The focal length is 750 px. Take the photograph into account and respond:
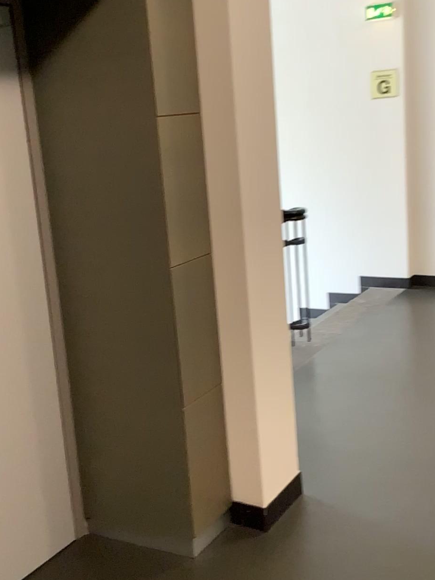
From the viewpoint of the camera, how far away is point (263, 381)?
288 centimetres

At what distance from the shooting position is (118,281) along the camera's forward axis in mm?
2664

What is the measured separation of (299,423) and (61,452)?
1.38m

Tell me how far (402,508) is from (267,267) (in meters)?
1.09

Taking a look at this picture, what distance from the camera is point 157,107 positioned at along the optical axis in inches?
96.2

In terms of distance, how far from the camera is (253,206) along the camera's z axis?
9.00 ft

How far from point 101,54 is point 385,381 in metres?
2.60

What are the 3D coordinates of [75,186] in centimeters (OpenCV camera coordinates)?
(-50, -37, 265)

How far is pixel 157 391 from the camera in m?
2.70

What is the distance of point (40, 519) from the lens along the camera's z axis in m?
2.78

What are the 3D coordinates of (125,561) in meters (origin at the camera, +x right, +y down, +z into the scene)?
(-0.33, 0.99, 2.79)

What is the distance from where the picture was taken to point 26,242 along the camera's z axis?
2627mm

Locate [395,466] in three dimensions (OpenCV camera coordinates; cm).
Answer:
(77, 76, 333)

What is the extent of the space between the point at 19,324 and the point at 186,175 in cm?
78

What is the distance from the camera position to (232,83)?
8.48 ft

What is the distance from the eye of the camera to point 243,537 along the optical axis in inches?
113
